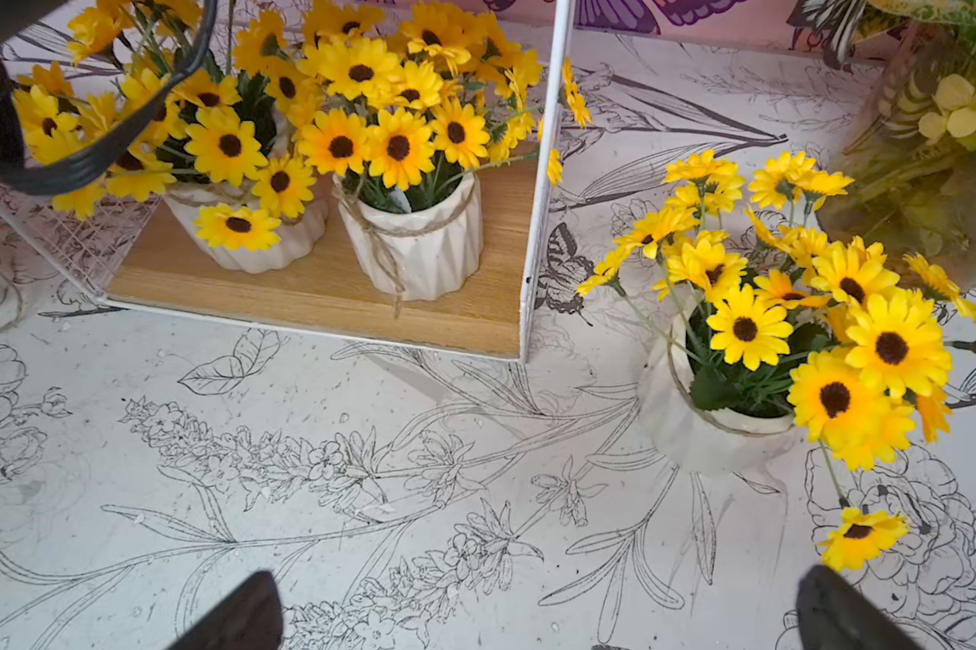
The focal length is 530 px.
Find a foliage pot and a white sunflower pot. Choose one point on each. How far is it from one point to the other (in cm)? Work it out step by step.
Foliage pot: pixel (966, 198), depth ≈ 33.7 cm
White sunflower pot: pixel (436, 256), depth ≈ 32.9 cm
Difference across the image ≈ 34.1 cm
Depth difference = 33.7 - 32.9 = 0.8 cm
Straight-line distance = sqrt(difference across the image^2 + depth difference^2) = sqrt(34.1^2 + 0.8^2) = 34.1 cm
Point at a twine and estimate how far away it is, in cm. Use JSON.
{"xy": [373, 230], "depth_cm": 30.3}
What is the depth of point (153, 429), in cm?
33.0
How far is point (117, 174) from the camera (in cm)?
25.0
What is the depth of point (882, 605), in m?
0.30
